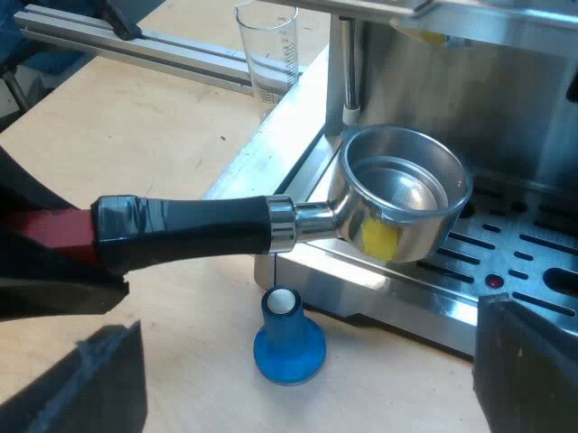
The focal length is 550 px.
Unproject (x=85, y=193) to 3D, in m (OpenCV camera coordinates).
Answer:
(-0.195, -0.031, 0.510)

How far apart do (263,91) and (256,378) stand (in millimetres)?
270

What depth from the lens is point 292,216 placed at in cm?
24.0

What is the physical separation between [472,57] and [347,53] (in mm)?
83

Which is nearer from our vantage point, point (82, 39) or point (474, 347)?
point (474, 347)

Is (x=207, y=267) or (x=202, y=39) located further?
(x=202, y=39)

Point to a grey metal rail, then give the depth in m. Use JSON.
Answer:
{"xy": [135, 50], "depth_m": 0.626}

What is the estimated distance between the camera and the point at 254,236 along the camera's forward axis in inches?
9.25

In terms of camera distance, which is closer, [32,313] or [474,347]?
[32,313]

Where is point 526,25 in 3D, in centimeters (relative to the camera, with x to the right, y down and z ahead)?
(8.6, -7.6, 21.0)

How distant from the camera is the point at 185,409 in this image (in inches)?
14.52

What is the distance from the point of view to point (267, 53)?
1.569ft

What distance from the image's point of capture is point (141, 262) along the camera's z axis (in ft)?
0.746

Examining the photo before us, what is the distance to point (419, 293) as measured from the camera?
0.349 metres

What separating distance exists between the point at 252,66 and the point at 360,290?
0.248 m

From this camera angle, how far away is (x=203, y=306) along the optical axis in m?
0.420

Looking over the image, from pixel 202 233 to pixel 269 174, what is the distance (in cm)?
21.1

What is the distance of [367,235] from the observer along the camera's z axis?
0.236 meters
